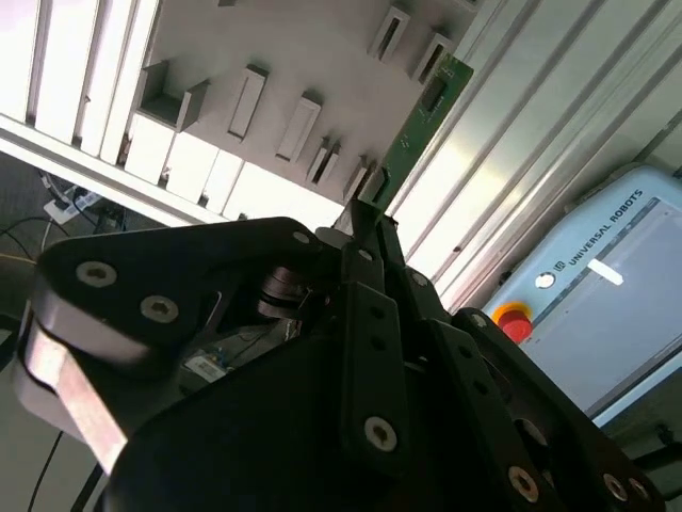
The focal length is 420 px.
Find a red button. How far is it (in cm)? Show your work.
Position in the image: (515, 324)
Endpoints: (504, 313), (527, 336)
Apparent span = sqrt((527 - 504)**2 + (336 - 313)**2) = 33 px
Real span ~ 3.0 cm
Depth = focal length * real span / apparent span = 420 * 3.0 / 33 = 38.2 cm
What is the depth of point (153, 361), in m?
0.07
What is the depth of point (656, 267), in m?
0.38
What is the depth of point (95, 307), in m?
0.07
